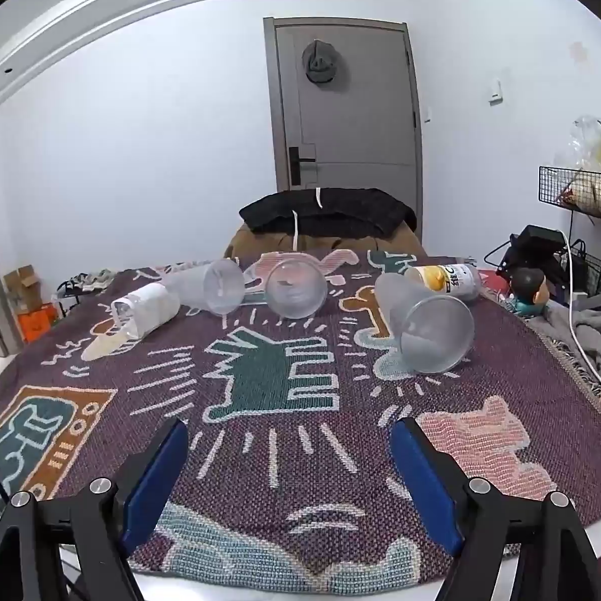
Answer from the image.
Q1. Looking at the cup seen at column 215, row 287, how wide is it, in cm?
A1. 7.4

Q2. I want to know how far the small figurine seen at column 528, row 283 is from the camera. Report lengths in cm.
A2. 36.0

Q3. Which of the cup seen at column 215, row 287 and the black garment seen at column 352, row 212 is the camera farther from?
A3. black garment

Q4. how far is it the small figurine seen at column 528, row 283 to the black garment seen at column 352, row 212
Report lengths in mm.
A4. 523

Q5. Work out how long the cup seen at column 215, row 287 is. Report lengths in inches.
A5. 4.4

